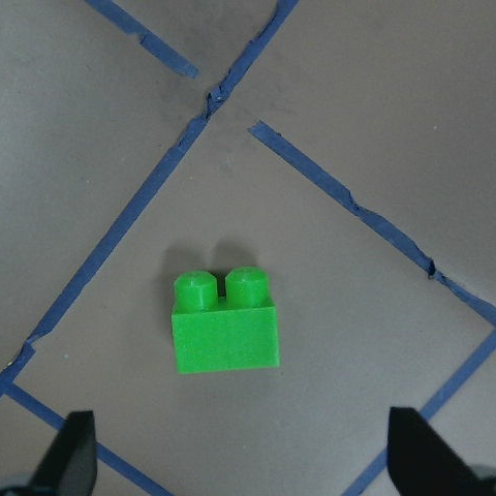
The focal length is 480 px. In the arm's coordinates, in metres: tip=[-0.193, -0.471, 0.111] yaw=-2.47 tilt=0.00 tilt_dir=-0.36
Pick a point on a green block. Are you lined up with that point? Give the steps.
Green block: pixel (222, 323)
Going straight down, the gripper lands at: (226, 334)
Gap right in the image ≈ -0.002 m
Gap up in the image ≈ 0.005 m
Image right, in the arm's axes = (cos(yaw), sin(yaw)) = (cos(-2.47), sin(-2.47)) = (-0.783, -0.622)
Image up, in the arm's axes = (-sin(yaw), cos(yaw)) = (0.622, -0.783)
Move = gap right × image right + gap up × image up = -0.002 × (-0.783, -0.622) + 0.005 × (0.622, -0.783) = (0.005, -0.003) m
New position = tip + move = (-0.193, -0.471) + (0.005, -0.003) = (-0.188, -0.474) m
Length of the move = √(0.005² + (-0.003)²) = 0.006 m
Lined up (within 0.02 m)? 0.006 < 0.02, so yes
